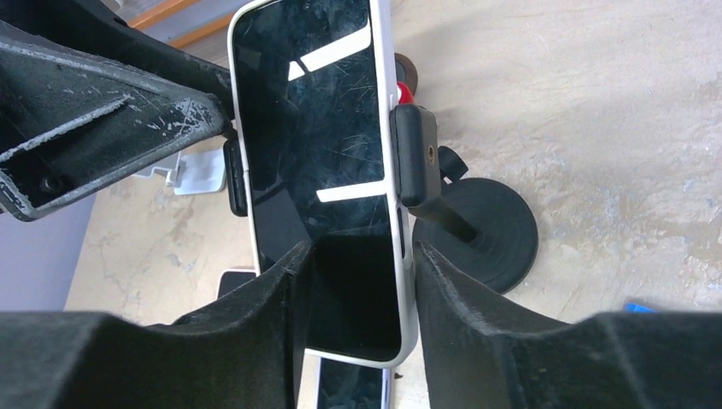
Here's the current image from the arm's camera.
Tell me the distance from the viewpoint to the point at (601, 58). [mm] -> 331
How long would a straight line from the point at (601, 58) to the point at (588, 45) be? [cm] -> 1.8
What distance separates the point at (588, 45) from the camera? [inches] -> 13.4
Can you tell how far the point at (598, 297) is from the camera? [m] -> 0.285
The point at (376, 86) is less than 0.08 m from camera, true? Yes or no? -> no
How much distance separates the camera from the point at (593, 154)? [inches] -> 12.3
